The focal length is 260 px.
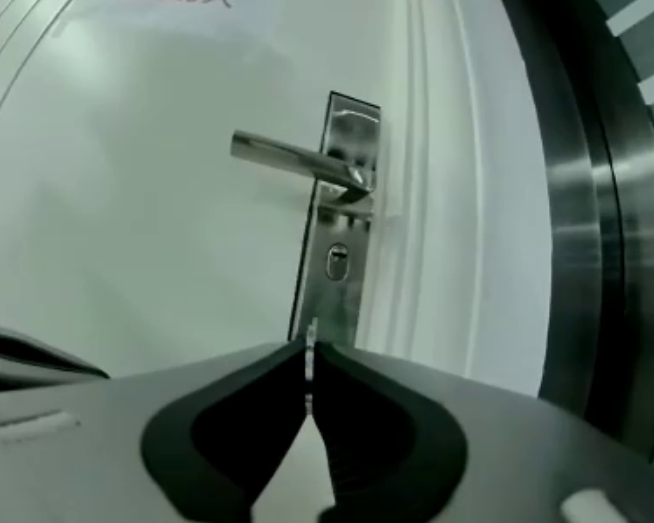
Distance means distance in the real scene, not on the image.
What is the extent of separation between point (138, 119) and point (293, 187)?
189 millimetres

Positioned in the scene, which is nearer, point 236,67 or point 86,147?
point 86,147

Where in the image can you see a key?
(309,361)

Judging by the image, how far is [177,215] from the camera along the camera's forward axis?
9.27 inches

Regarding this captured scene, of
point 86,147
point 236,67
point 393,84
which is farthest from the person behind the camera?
point 393,84

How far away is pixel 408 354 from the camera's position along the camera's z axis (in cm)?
25.8

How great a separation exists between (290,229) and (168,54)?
0.259 m

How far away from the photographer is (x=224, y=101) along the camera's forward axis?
245mm

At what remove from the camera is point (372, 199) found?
27.4 centimetres

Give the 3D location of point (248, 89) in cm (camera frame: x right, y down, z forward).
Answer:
(-9.2, -19.5, 25.3)

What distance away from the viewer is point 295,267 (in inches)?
10.62

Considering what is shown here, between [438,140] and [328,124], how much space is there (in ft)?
0.434

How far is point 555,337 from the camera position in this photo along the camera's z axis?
0.323m

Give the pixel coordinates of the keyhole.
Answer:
(335, 265)

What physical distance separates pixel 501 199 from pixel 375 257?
190 mm

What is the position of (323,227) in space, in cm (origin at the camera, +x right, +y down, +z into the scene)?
(-0.4, -3.4, 26.5)

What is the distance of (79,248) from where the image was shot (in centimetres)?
20.2

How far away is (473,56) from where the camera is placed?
29.7 cm

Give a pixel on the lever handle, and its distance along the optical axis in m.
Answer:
(290, 157), 0.198 m

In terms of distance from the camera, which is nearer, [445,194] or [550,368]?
[445,194]
